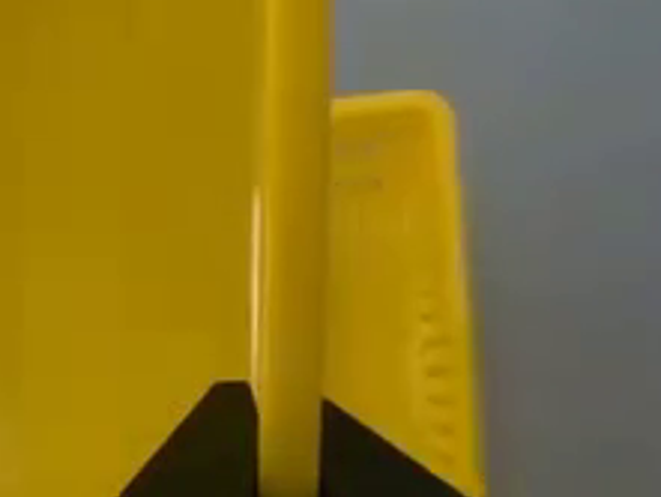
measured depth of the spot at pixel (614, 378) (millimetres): 300
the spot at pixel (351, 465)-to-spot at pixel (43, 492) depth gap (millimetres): 85
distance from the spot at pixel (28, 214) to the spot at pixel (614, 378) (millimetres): 199
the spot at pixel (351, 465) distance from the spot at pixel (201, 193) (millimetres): 83
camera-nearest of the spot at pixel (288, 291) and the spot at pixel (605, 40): spot at pixel (288, 291)
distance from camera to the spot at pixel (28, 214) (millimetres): 160
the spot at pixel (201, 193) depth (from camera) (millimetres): 158
